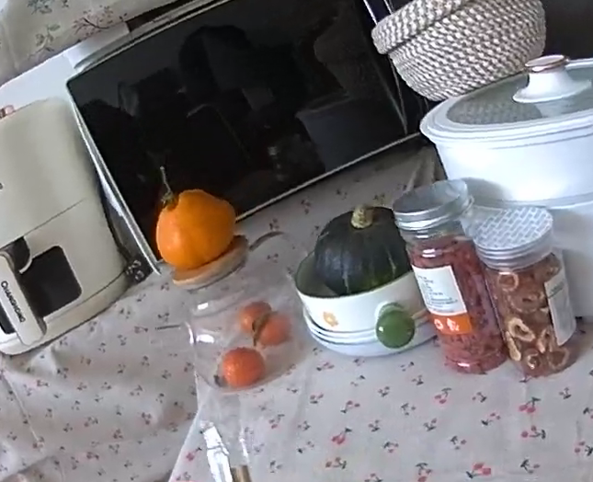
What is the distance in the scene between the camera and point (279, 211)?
0.70 m

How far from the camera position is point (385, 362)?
492mm

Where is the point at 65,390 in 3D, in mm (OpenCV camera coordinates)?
(-308, 176, 682)

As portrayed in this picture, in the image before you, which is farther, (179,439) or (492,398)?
(179,439)

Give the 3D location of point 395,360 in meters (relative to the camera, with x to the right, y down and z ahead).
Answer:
(0.088, 0.105, 0.489)

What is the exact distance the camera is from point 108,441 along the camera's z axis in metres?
0.70

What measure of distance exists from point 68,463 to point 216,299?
35.0 cm

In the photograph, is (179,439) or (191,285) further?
(179,439)

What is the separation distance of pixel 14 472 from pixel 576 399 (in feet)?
2.29

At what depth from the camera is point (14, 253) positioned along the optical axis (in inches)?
25.28

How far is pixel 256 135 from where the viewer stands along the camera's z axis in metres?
0.65

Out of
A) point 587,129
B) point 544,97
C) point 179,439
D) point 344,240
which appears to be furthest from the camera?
point 179,439

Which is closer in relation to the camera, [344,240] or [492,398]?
[492,398]

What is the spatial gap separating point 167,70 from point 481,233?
1.292 feet

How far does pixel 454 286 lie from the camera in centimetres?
39.9

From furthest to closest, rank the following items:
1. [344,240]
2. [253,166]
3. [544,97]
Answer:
[253,166], [344,240], [544,97]

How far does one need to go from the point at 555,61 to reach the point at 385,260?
0.743 ft

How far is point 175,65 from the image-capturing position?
599mm

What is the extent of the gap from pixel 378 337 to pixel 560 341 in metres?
0.14

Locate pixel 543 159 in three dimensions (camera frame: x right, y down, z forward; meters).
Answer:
(0.166, -0.062, 0.364)

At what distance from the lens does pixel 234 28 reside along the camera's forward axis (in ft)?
1.98

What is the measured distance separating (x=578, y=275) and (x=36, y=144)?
0.62m

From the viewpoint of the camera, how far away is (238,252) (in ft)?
1.79
